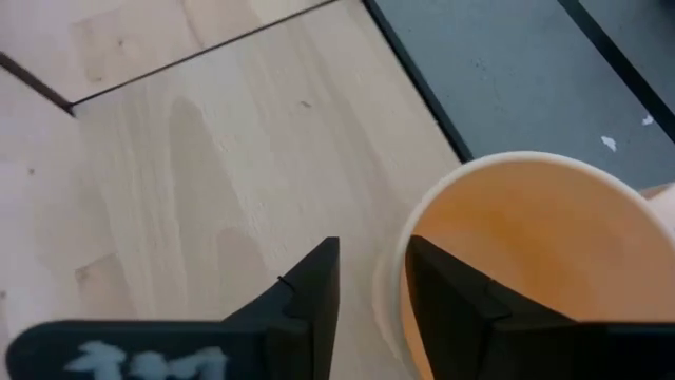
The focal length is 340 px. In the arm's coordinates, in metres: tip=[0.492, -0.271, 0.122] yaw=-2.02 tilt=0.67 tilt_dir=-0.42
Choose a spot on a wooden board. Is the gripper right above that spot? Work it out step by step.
Wooden board: at (88, 43)
Going straight down, the gripper lands at: (361, 269)
Error right in the picture ~ -0.217 m
Error up in the picture ~ 0.180 m
Picture right, in the arm's axes = (cos(yaw), sin(yaw)) = (cos(-2.02), sin(-2.02)) = (-0.434, -0.901)
Picture up, in the arm's axes = (-sin(yaw), cos(yaw)) = (0.901, -0.434)
Move = error right * picture right + error up * picture up = -0.217 * (-0.434, -0.901) + 0.180 * (0.901, -0.434) = (0.256, 0.117) m
Goal = tip + move = (0.492, -0.271) + (0.256, 0.117) = (0.748, -0.154) m
Distance to move = sqrt(0.256**2 + 0.117**2) = 0.281 m
Lined up (within 0.02 m)? 0.281 >= 0.02, so no
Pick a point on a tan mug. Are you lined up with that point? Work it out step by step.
Tan mug: at (528, 212)
Going straight down, the gripper lands at: (361, 269)
Error right in the picture ~ 0.064 m
Error up in the picture ~ 0.017 m
Picture right, in the arm's axes = (cos(yaw), sin(yaw)) = (cos(-2.02), sin(-2.02)) = (-0.434, -0.901)
Picture up, in the arm's axes = (-sin(yaw), cos(yaw)) = (0.901, -0.434)
Move = error right * picture right + error up * picture up = 0.064 * (-0.434, -0.901) + 0.017 * (0.901, -0.434) = (-0.012, -0.065) m
Goal = tip + move = (0.492, -0.271) + (-0.012, -0.065) = (0.480, -0.336) m
Distance to move = sqrt((-0.012)**2 + (-0.065)**2) = 0.066 m
Lined up (within 0.02 m)? 0.066 >= 0.02, so no
